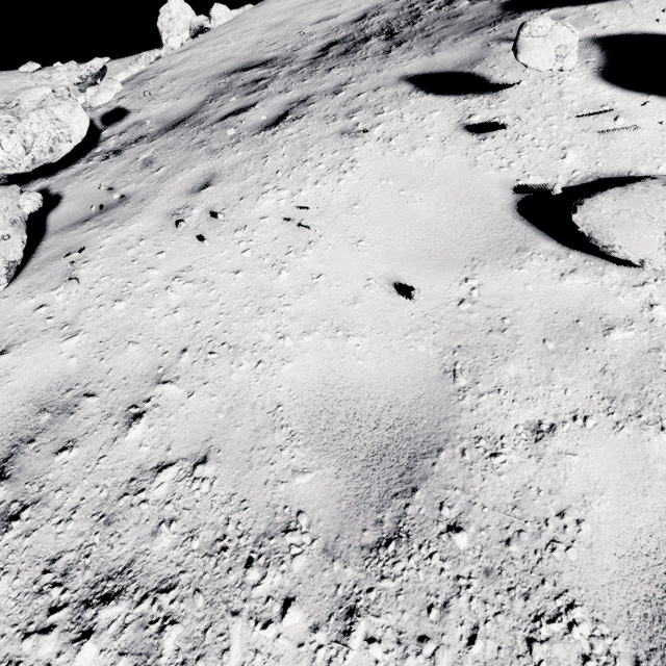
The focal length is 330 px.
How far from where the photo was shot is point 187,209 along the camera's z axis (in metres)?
3.06

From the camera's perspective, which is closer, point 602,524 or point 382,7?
point 602,524

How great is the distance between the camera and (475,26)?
14.6ft

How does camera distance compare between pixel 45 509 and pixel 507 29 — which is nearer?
pixel 45 509

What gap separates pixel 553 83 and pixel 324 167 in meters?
2.23

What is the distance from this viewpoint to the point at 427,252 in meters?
2.40

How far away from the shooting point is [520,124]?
286 cm

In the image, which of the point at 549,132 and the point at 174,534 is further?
the point at 549,132

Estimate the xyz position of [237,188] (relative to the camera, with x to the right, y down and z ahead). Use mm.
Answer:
(-882, -1336, 3086)

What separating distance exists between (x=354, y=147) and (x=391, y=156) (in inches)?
15.4

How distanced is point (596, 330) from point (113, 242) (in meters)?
3.68

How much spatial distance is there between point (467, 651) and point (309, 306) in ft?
5.87

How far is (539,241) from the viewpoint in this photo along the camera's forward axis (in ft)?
7.50

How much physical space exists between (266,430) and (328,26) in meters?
8.00

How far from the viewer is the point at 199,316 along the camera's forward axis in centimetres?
229

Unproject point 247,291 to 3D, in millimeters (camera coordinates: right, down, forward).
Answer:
(-613, -294, 2379)

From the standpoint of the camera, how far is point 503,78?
322cm

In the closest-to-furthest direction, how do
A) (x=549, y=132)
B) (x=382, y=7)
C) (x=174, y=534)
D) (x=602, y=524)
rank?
1. (x=602, y=524)
2. (x=174, y=534)
3. (x=549, y=132)
4. (x=382, y=7)

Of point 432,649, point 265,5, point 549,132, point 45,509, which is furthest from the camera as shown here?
point 265,5

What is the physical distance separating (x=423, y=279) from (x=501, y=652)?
1.84m

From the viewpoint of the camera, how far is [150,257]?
276 cm

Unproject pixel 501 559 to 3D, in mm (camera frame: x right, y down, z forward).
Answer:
(662, 892, 1312)

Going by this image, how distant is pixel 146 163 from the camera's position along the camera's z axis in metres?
4.21
